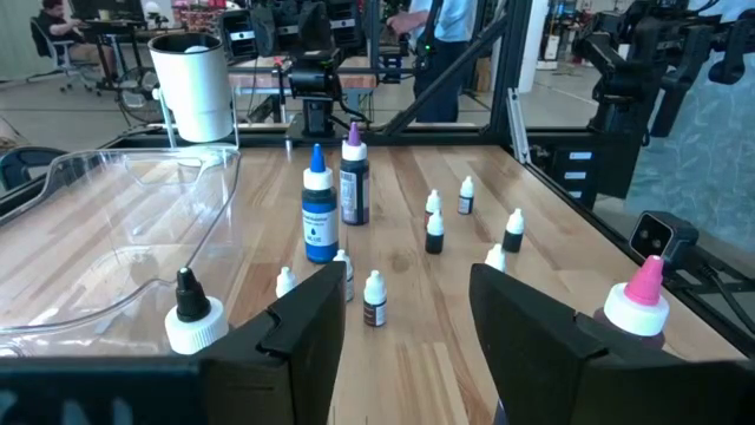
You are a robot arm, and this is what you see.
From the end effector fingertips to the purple-tipped bottle seen at (355, 165) it is 33.6 cm.
To line the gripper up with the blue bottle seen at (319, 194), it needs to move 6.9 cm to the left.
Along the gripper's pointing direction, the blue bottle seen at (319, 194) lies ahead of the fingertips by 25.0 cm.
